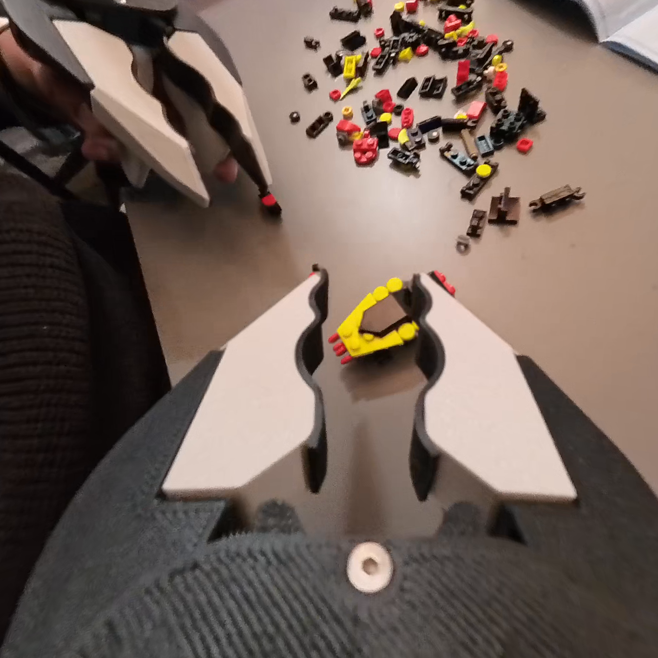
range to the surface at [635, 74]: 20.4 centimeters.
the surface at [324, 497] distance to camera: 17.7 centimeters.
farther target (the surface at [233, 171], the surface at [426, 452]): The surface at [233, 171].
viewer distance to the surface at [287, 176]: 26.0 centimeters.
